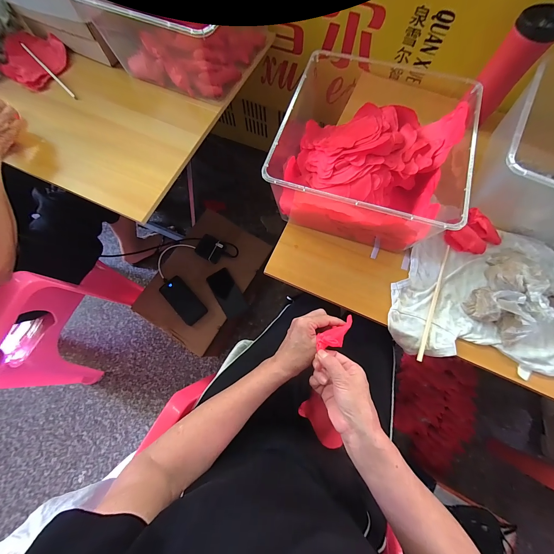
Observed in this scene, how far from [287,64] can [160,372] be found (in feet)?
3.527

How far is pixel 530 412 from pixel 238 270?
1077 mm

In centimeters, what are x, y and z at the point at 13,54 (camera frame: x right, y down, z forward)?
(-64.8, -54.6, 61.2)

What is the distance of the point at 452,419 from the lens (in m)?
0.748

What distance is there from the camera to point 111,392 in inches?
34.95

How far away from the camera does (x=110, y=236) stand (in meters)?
1.057

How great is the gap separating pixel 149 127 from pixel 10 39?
481mm

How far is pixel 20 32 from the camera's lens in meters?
0.655

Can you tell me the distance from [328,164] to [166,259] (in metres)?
0.602

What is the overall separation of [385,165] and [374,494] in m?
0.510

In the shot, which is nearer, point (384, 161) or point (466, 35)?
point (384, 161)

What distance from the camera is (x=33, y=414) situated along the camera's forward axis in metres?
0.858

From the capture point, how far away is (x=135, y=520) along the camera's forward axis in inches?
8.57

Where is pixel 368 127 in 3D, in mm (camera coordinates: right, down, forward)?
(186, -305, 509)

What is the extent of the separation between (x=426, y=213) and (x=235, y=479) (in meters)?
0.483

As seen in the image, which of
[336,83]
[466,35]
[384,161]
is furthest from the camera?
[336,83]

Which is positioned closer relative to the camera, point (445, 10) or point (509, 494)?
point (445, 10)

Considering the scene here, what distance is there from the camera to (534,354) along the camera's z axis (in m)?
0.420

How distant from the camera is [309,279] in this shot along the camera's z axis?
47.8 cm

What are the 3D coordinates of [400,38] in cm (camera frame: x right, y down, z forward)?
(28.1, -54.3, 56.8)

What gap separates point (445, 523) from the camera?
28.9 cm

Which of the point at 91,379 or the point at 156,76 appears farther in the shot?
the point at 91,379

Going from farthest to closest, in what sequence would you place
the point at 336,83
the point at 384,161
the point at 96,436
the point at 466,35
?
the point at 96,436 > the point at 336,83 > the point at 466,35 > the point at 384,161
